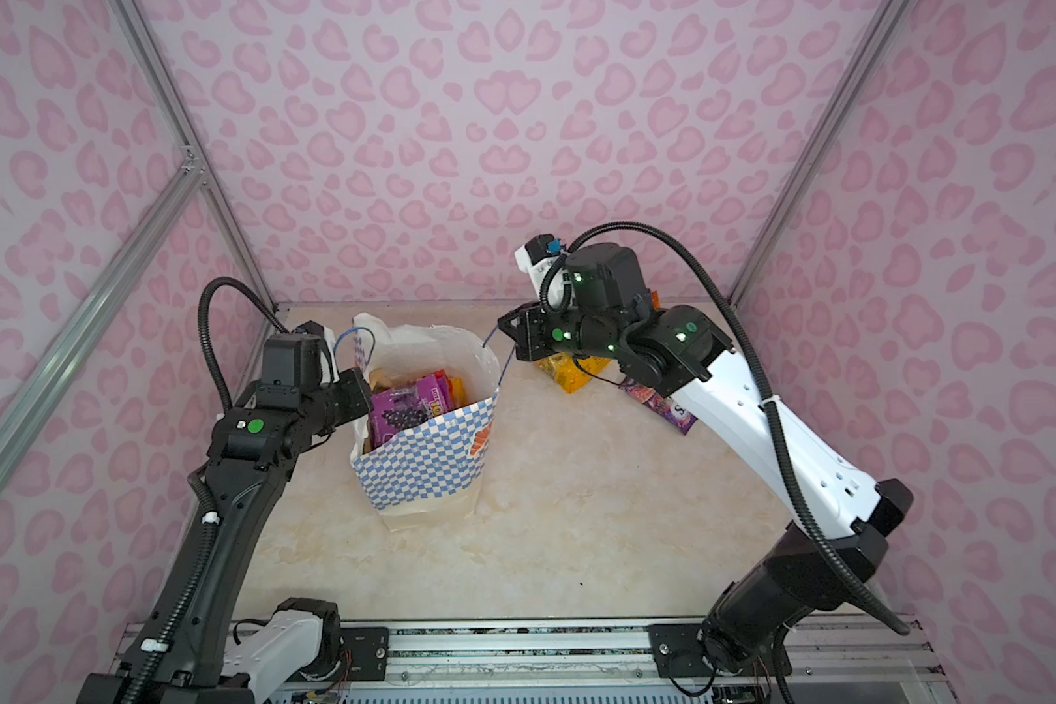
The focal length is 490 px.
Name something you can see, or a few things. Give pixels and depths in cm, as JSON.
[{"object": "aluminium corner frame post", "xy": [138, 23], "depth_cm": 75.7}, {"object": "aluminium base rail", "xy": [431, 657], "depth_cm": 76.1}]
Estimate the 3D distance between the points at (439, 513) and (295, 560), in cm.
26.8
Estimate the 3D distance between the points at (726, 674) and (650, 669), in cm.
10.6
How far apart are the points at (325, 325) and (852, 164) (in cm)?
97.1
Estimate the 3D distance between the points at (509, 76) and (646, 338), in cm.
62.6
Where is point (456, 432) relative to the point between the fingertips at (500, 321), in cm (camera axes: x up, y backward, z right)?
-16.2, -3.3, -6.2
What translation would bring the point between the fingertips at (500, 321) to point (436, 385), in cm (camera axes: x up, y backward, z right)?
-10.0, -11.5, -9.9
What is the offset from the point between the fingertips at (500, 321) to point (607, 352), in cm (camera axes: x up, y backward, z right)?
-4.1, 15.3, 10.8
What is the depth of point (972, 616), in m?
0.69
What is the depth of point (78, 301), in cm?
68.8
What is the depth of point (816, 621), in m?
0.78
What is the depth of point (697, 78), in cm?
87.3
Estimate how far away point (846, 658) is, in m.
0.75
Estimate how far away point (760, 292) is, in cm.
118.2
